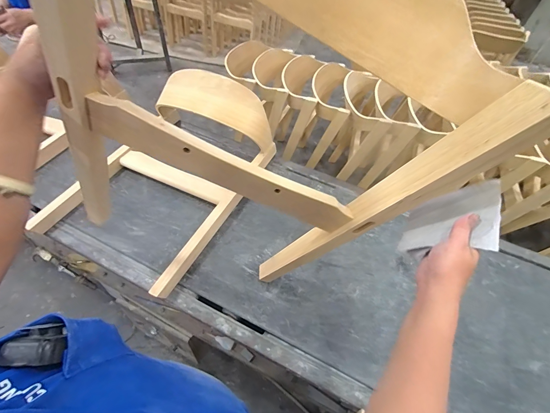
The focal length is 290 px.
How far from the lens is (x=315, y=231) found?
0.626 metres

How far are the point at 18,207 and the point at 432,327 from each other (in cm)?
55.4

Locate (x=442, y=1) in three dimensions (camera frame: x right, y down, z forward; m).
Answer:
(0.236, -0.288, 0.404)

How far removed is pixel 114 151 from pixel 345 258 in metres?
0.961

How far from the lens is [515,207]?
151.8 cm

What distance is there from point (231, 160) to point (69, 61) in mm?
240

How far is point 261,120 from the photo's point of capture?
3.469ft

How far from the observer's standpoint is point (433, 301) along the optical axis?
350mm

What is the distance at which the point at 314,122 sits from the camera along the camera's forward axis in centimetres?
223.2

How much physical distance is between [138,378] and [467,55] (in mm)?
567

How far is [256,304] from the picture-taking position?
810mm

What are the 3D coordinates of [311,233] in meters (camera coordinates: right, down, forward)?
(0.082, 0.060, 0.635)

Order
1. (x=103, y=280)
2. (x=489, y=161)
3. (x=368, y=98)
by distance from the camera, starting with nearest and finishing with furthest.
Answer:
(x=489, y=161), (x=103, y=280), (x=368, y=98)

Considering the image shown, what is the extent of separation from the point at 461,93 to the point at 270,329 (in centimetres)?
66.9

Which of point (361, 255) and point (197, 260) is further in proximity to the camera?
point (361, 255)

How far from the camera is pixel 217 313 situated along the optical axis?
79.3 centimetres

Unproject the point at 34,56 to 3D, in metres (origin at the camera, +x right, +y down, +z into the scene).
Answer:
(-0.291, -0.181, 0.348)

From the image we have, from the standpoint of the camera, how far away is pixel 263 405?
4.195ft

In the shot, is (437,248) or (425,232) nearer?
(437,248)

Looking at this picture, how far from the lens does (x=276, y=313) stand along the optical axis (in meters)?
0.800

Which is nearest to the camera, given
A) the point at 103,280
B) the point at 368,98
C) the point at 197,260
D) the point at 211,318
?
the point at 211,318

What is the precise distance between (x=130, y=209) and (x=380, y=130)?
123.0cm
